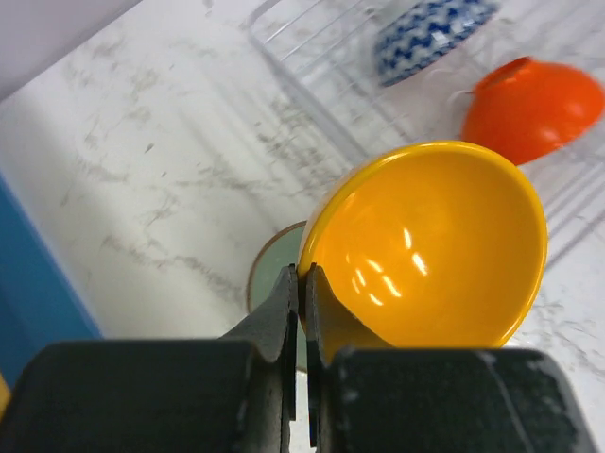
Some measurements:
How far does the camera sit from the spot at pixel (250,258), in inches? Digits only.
15
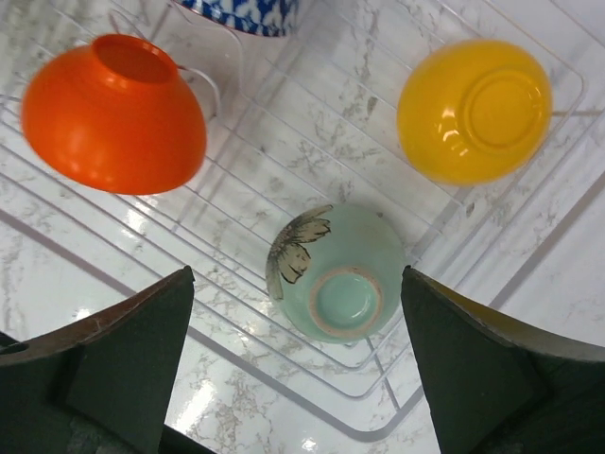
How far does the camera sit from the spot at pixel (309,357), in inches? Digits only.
14
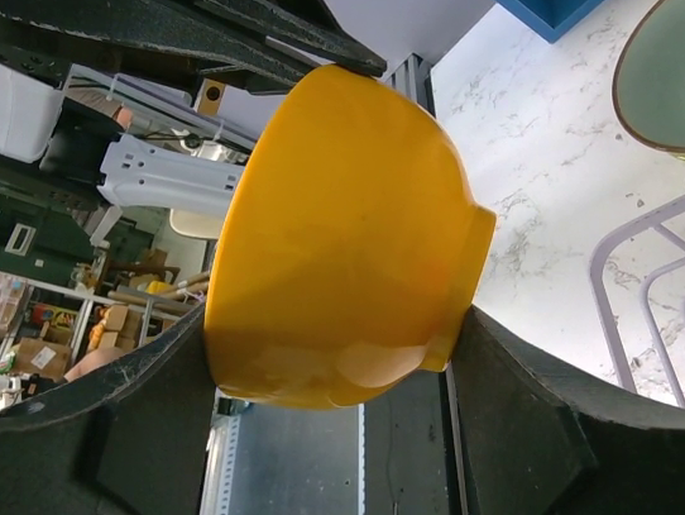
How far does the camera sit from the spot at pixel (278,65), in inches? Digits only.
6
